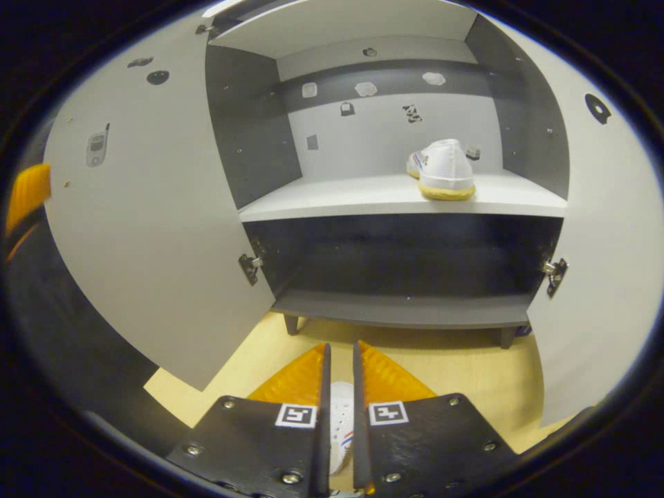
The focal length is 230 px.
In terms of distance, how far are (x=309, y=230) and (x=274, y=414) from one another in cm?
62.2

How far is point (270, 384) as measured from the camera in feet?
0.288

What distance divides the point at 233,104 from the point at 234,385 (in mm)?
633

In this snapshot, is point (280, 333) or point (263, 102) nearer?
point (263, 102)

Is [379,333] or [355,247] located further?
[355,247]

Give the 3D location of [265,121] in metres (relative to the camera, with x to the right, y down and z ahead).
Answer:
(-0.140, -0.304, 0.381)

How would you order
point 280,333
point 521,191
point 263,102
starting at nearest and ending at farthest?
point 521,191
point 263,102
point 280,333

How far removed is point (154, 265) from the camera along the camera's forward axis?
199mm

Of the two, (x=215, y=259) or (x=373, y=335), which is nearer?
(x=215, y=259)

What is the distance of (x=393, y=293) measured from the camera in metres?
0.420

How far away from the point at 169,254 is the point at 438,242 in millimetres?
603

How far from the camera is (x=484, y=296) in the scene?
0.350 m

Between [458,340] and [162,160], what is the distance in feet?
2.031

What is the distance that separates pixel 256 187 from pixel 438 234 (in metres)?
0.480

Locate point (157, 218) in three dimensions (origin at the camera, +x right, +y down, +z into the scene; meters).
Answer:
(-0.206, -0.042, 0.200)

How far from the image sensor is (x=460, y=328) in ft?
1.014

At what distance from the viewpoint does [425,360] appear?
14.33 inches

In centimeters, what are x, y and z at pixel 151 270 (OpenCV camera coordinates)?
(-21.1, 2.7, 19.5)

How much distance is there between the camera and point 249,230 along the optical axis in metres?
0.359

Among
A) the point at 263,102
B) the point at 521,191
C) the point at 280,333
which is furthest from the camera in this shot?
the point at 280,333

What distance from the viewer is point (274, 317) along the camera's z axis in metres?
0.560

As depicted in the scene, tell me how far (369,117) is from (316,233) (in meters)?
0.416

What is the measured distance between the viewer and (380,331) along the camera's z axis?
1.513 ft
